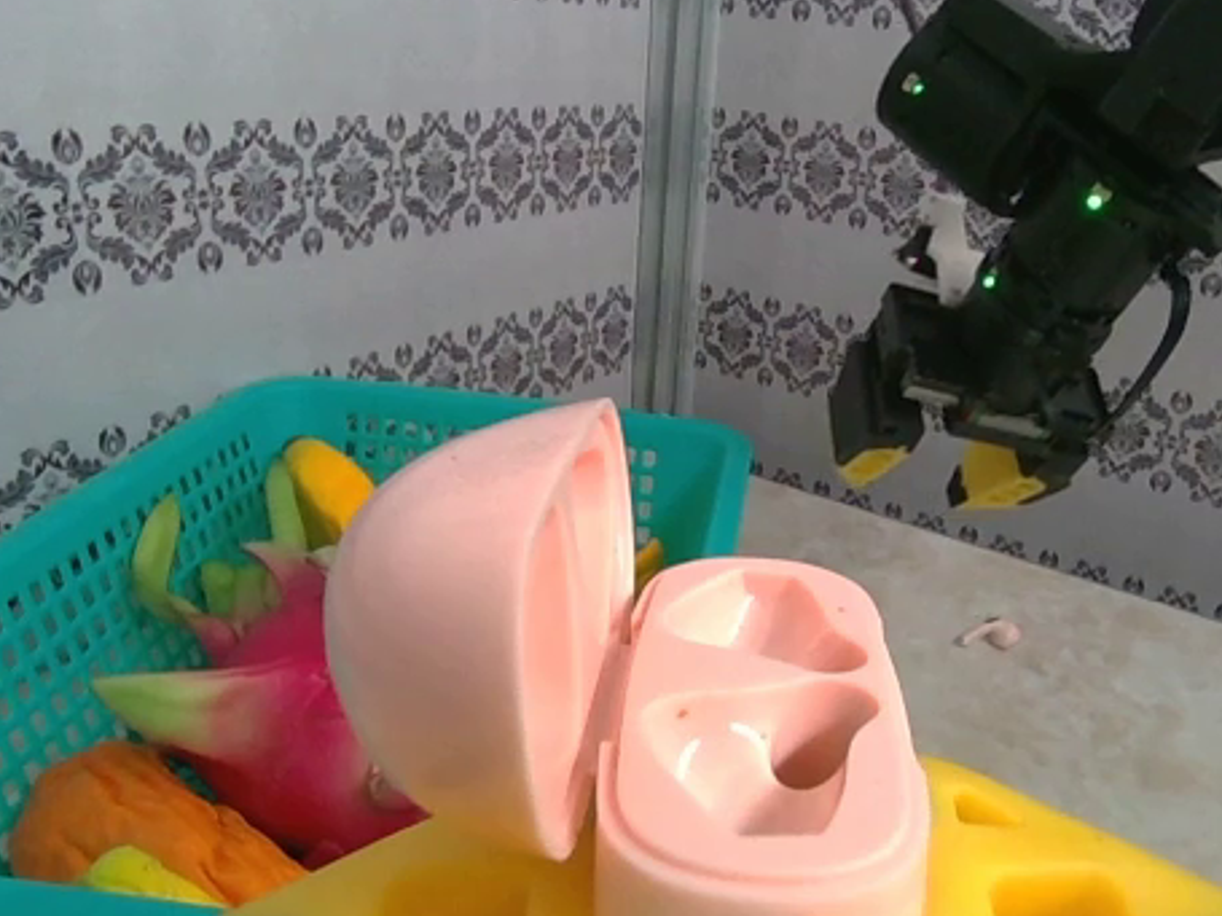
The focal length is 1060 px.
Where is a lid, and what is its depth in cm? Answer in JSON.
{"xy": [474, 621], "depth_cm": 6.1}
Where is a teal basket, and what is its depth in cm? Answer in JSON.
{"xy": [22, 594], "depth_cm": 37.5}
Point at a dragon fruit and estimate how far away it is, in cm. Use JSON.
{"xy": [280, 715], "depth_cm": 33.8}
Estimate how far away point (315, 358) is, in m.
0.577
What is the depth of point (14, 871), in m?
0.336
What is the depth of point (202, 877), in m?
0.296
